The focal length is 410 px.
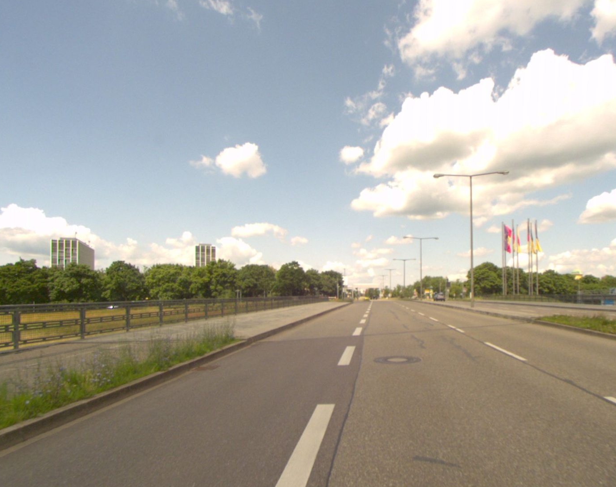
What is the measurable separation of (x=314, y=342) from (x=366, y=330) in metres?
3.75

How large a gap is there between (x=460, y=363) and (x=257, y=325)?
12.1 meters

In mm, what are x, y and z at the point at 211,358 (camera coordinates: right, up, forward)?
(-2291, -2828, 9954)

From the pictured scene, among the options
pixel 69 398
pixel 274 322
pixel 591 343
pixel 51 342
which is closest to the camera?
pixel 69 398

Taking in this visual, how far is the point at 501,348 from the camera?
392 inches

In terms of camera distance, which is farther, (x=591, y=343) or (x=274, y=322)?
(x=274, y=322)

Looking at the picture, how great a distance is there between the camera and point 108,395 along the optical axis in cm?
646

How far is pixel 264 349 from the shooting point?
40.2 feet

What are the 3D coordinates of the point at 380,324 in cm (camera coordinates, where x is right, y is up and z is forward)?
(356, -390, 1892)

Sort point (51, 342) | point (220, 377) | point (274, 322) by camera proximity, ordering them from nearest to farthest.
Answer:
point (220, 377)
point (51, 342)
point (274, 322)

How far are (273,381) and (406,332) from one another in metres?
8.57

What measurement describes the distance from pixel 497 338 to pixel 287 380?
305 inches

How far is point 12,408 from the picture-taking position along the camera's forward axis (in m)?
5.42

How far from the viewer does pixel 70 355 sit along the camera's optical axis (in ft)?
33.2

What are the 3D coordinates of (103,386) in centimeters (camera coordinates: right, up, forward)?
(-330, -236, 682)

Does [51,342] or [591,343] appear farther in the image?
[51,342]

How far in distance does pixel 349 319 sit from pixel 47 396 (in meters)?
19.7

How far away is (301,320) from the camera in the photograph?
21994 millimetres

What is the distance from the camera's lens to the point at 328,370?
8.38 metres

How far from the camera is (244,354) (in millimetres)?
11600

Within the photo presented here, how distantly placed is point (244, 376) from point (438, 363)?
412 centimetres

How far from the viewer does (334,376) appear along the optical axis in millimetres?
7774

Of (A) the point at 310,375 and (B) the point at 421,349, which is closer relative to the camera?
(A) the point at 310,375
